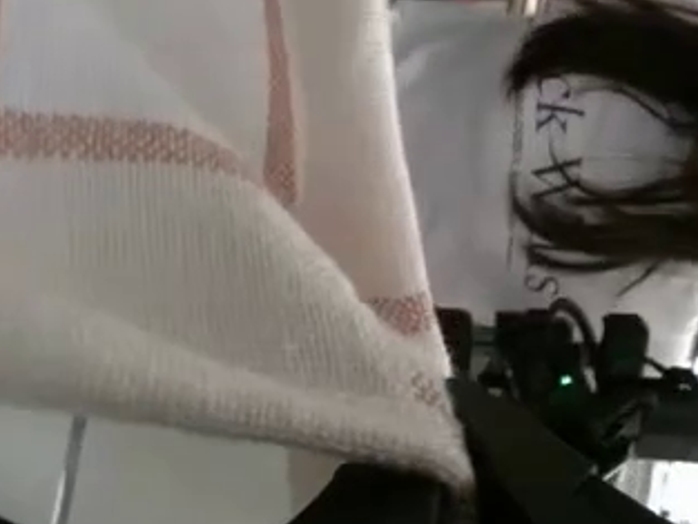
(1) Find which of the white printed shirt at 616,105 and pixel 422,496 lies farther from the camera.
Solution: The white printed shirt at 616,105
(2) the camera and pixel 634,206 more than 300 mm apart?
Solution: Yep
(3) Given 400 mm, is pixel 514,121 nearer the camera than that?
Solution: Nope
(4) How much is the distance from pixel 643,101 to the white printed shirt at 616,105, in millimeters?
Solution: 23 mm
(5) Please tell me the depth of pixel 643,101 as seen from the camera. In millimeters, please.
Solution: 619 mm
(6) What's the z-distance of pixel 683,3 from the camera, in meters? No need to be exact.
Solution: 0.62 m
